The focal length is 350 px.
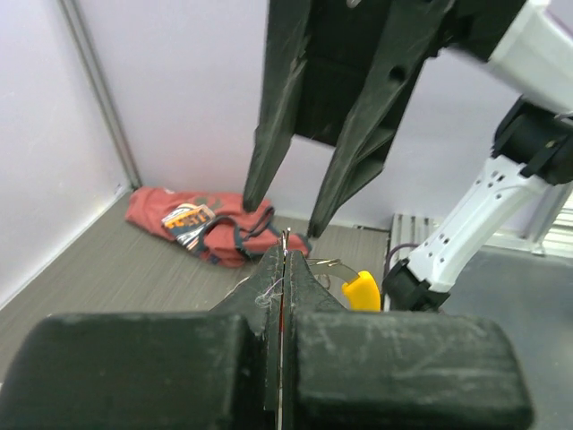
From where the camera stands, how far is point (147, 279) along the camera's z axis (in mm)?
716

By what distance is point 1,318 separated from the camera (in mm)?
656

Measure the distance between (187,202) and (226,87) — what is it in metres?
0.283

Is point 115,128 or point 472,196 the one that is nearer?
point 472,196

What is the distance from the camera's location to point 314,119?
0.206 meters

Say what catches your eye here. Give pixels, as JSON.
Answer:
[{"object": "yellow tag", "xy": [363, 288]}]

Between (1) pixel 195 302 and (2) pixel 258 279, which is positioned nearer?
(2) pixel 258 279

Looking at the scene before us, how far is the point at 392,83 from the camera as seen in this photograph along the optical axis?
0.153 m

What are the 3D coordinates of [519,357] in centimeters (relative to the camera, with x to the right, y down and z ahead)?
(37.6, 22.7, 55.8)

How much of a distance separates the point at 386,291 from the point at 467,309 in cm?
20.3

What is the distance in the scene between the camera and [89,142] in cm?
84.8

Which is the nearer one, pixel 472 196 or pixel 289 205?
pixel 472 196

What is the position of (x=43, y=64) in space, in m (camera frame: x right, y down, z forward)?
(-0.496, -0.309, 0.706)

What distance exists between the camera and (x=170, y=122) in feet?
2.794

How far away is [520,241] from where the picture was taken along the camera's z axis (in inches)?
29.25

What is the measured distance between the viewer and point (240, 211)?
2.713ft

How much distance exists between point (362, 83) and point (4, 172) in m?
0.758

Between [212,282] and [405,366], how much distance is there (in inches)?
27.63
